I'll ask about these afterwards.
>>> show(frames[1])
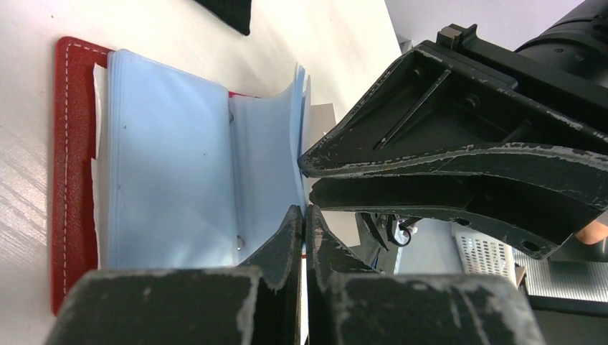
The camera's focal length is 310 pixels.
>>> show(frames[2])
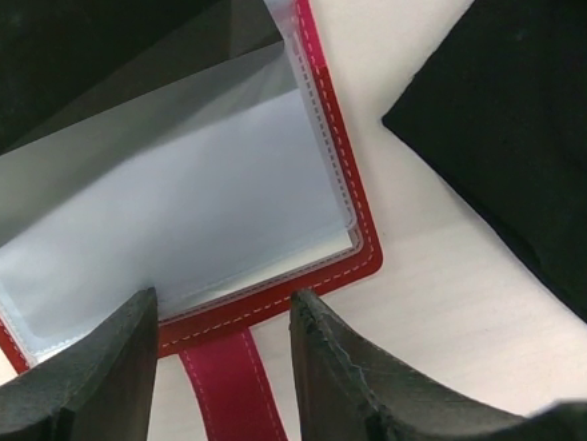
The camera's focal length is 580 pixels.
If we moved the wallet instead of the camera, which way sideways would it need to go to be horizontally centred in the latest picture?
right
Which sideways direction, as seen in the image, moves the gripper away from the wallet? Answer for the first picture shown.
right
